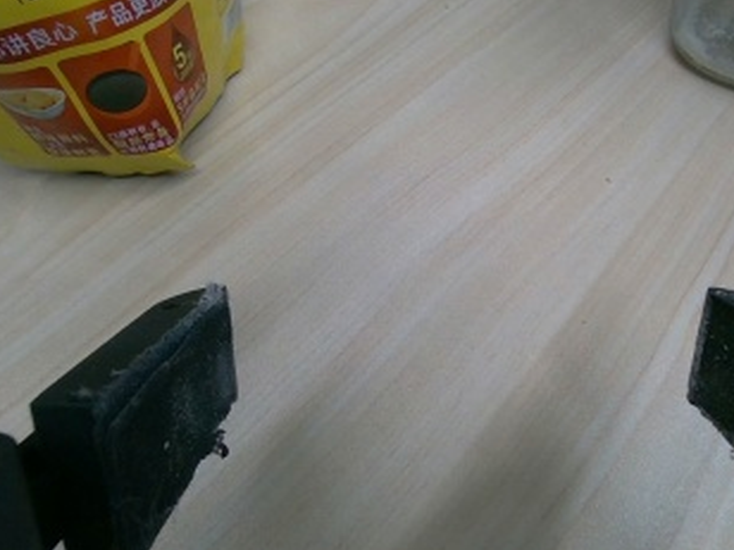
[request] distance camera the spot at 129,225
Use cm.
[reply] 14.6 centimeters or so.
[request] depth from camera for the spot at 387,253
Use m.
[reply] The camera is 0.142 meters from the spot at 387,253.
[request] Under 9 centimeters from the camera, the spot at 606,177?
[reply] no
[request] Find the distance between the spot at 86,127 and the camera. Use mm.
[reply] The camera is 126 millimeters from the spot at 86,127.
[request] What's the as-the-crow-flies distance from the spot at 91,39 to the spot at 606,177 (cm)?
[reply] Somewhere around 14.1 centimeters.
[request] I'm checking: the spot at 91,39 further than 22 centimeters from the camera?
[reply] no
